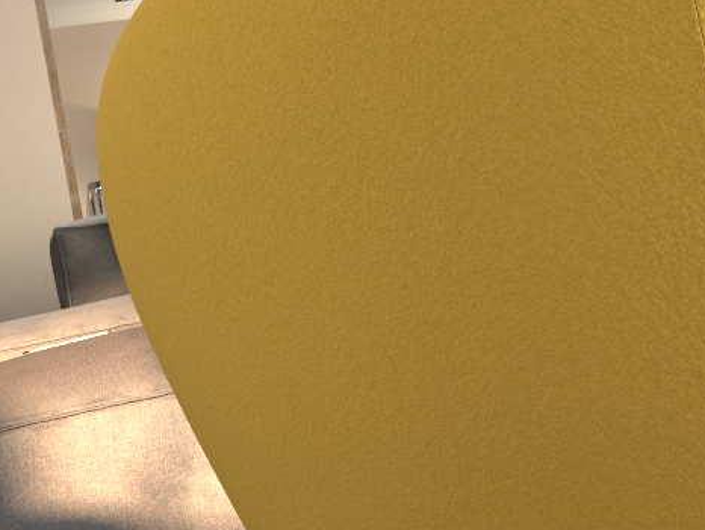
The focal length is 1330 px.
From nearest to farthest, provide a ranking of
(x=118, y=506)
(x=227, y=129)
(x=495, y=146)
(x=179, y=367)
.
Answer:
1. (x=495, y=146)
2. (x=227, y=129)
3. (x=179, y=367)
4. (x=118, y=506)

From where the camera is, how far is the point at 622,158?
775mm

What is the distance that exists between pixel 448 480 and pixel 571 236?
23 centimetres

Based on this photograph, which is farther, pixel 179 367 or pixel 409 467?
pixel 179 367

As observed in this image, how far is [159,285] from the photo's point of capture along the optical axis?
1157 millimetres

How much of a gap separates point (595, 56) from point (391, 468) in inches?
14.8

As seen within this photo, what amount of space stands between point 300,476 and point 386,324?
0.21 meters

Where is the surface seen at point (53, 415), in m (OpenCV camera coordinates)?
(-0.56, 0.28, 2.64)

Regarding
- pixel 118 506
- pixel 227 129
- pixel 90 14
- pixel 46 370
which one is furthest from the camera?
pixel 90 14

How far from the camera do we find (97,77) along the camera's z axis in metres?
14.2

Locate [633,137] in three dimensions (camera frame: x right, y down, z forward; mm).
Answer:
(164, -74, 767)

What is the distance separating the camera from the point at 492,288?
0.86 meters

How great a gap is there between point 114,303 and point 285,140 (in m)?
3.46

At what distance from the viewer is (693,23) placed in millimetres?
724

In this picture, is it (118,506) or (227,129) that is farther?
(118,506)

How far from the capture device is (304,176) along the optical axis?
93 centimetres

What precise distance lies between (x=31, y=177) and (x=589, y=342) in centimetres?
644

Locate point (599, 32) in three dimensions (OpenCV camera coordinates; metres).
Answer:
(0.14, -0.13, 0.75)

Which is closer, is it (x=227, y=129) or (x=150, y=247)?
(x=227, y=129)

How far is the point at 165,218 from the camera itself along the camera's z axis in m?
1.09

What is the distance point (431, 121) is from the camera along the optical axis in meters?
0.84

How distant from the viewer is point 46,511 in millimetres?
2620

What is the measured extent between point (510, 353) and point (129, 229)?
0.43 meters
